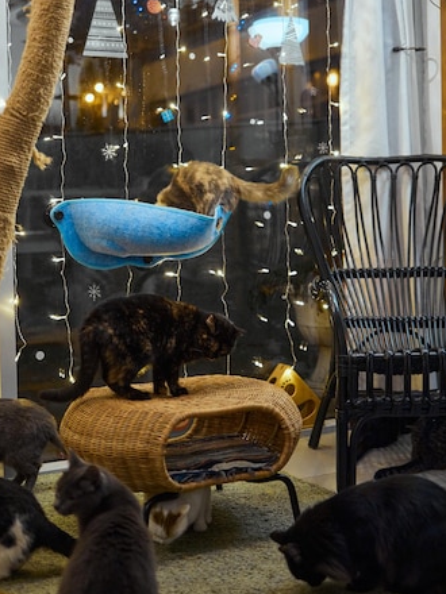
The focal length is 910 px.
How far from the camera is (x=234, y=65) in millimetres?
3830

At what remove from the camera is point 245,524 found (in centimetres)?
275

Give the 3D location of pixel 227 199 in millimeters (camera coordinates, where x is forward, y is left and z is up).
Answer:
(3522, -18, 378)

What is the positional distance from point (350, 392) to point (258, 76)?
1.72 meters

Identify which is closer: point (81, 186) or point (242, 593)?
point (242, 593)

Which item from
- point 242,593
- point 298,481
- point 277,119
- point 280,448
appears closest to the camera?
point 242,593

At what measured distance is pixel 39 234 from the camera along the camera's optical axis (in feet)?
11.5

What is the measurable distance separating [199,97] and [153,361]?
4.78 feet

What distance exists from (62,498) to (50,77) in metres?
1.20

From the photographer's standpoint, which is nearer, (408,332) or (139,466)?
(139,466)

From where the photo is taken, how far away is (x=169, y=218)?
8.98 ft

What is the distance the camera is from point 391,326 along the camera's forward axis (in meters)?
3.00

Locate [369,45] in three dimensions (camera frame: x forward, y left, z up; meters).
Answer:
(3.80, -0.61, 1.05)

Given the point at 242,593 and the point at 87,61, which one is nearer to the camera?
the point at 242,593

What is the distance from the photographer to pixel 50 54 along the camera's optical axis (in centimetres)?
254

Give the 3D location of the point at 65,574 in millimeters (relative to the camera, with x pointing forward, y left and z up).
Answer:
(1883, 323, -569)

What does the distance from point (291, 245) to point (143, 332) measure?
4.92 feet

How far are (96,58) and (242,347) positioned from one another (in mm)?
1352

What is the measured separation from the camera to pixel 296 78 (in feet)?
13.0

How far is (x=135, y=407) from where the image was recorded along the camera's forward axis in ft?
8.17

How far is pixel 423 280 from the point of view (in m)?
3.18

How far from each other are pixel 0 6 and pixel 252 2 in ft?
3.52

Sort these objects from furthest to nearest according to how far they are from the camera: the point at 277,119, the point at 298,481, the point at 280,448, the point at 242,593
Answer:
the point at 277,119
the point at 298,481
the point at 280,448
the point at 242,593
